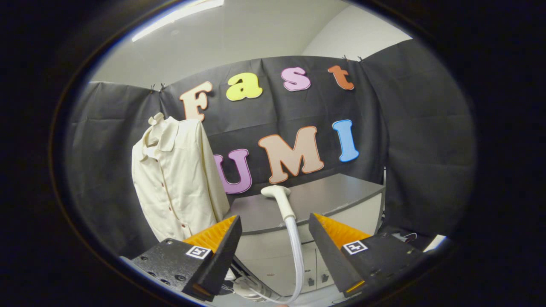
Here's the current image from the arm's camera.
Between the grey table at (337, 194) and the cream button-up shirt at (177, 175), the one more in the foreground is the cream button-up shirt.
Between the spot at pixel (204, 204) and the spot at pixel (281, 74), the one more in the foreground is the spot at pixel (204, 204).
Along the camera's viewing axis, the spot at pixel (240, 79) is 74.5 cm out.
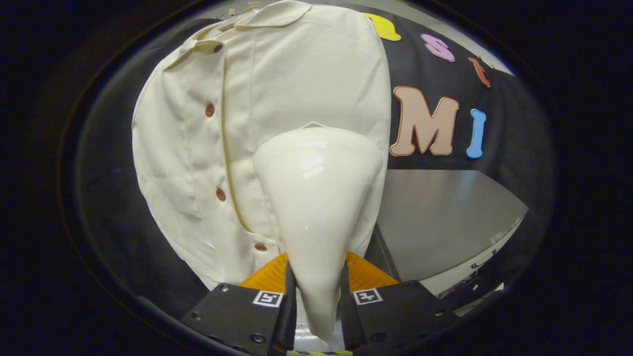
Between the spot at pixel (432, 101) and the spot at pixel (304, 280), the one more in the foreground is the spot at pixel (304, 280).
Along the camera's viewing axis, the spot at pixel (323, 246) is 9.7 cm out.
